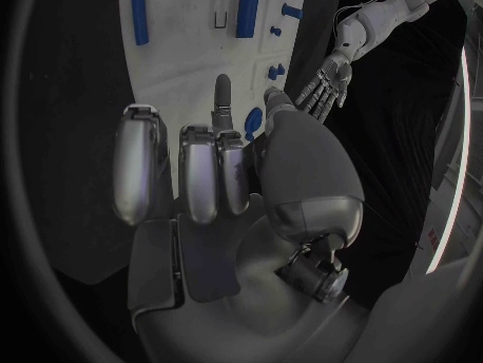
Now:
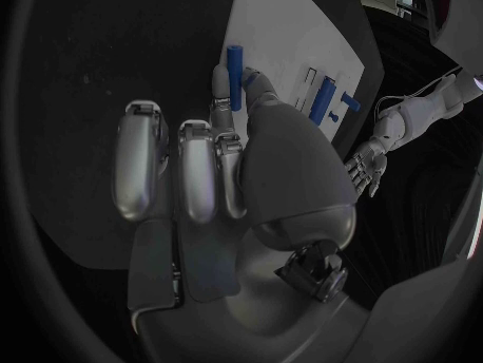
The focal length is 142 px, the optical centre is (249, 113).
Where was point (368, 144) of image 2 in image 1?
[330, 57]
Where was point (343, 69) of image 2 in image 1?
out of view
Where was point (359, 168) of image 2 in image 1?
[324, 84]
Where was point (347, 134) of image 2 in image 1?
[308, 55]
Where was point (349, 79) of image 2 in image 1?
out of view
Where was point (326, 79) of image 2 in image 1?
out of view
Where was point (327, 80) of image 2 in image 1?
out of view
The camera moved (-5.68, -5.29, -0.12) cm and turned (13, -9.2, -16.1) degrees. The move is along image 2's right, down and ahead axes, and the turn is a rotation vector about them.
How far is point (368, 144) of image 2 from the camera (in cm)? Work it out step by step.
In image 1: (330, 57)
Lens distortion: too large to triangulate
Estimated depth ≈ 35.9 cm
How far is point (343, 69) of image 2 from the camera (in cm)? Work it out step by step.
In image 1: out of view, so can't triangulate
Estimated depth ≈ 24.5 cm
